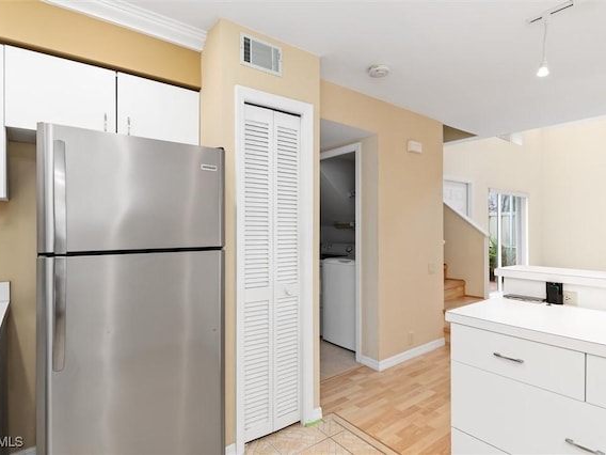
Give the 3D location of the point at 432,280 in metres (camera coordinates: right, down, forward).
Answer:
(1.40, 0.58, 3.76)

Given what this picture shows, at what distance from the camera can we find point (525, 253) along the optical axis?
7.18 metres

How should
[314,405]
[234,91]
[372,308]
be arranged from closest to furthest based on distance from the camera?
[234,91], [314,405], [372,308]

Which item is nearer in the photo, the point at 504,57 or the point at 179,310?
the point at 179,310

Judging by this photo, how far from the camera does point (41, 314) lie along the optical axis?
1287 millimetres

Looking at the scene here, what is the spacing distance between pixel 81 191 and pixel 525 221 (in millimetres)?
7992

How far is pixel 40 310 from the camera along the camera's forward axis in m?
1.29

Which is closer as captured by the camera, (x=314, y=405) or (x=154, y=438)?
(x=154, y=438)

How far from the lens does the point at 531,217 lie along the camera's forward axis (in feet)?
23.8

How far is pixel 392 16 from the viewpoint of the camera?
196cm

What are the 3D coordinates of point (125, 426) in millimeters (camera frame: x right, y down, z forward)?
(-758, 848, 1424)

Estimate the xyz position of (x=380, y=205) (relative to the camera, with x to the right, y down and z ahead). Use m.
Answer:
(0.72, -0.21, 3.23)

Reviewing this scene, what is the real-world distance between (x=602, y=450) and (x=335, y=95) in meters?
2.62

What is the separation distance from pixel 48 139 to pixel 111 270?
22.3 inches

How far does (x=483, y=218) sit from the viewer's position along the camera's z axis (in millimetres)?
6054

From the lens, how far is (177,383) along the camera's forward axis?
5.12ft

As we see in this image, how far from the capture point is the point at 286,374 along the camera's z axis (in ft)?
7.30

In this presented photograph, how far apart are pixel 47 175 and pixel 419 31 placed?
2.14m

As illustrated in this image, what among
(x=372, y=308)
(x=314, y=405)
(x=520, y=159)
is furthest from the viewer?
(x=520, y=159)

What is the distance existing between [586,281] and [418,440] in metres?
1.36

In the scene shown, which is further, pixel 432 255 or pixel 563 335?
pixel 432 255

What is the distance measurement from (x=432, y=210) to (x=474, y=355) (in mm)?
2331

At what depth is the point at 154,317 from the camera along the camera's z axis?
4.93 feet
